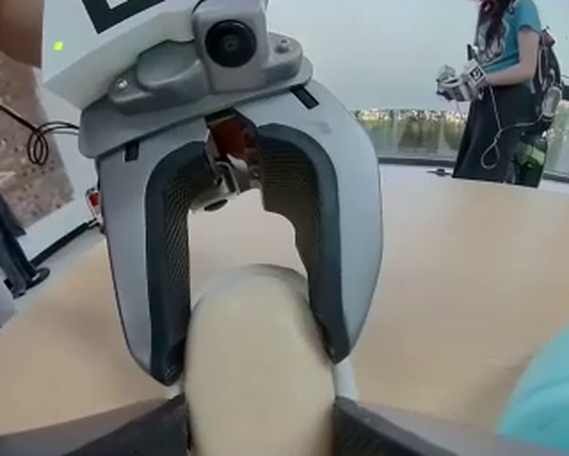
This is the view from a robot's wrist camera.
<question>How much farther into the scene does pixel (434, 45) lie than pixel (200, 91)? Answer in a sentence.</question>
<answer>The offset in depth of pixel (434, 45) relative to pixel (200, 91) is 149.4 centimetres.</answer>
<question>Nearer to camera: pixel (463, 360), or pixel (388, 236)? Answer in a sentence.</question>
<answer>Looking at pixel (463, 360) and pixel (388, 236), the camera sits closer to pixel (463, 360).</answer>
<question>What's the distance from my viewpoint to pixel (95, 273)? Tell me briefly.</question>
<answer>Measured from the camera, pixel (95, 273) is 31.4 centimetres away.</answer>
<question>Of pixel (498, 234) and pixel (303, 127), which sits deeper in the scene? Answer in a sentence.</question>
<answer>Of the pair pixel (498, 234) and pixel (303, 127), the one farther out is pixel (498, 234).</answer>
